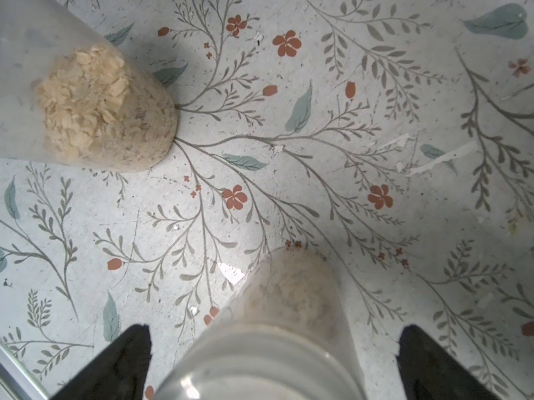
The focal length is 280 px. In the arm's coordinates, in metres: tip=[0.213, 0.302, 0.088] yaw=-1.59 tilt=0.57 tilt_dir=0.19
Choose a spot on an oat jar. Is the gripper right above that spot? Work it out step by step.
Oat jar: at (6, 80)
Spot straight below the gripper: (295, 283)
Error right in the image: about -0.086 m
Error up in the image: about 0.079 m
Image right, in the arm's axes = (cos(yaw), sin(yaw)) = (cos(-1.59), sin(-1.59)) = (-0.019, -1.000)
Image up, in the arm's axes = (-sin(yaw), cos(yaw)) = (1.000, -0.019)
Move = error right * image right + error up * image up = -0.086 * (-0.019, -1.000) + 0.079 * (1.000, -0.019) = (0.081, 0.084) m
Goal = tip + move = (0.213, 0.302) + (0.081, 0.084) = (0.294, 0.386) m
Length of the move = sqrt(0.081^2 + 0.084^2) = 0.117 m
Lined up (within 0.02 m)? 0.117 >= 0.02, so no
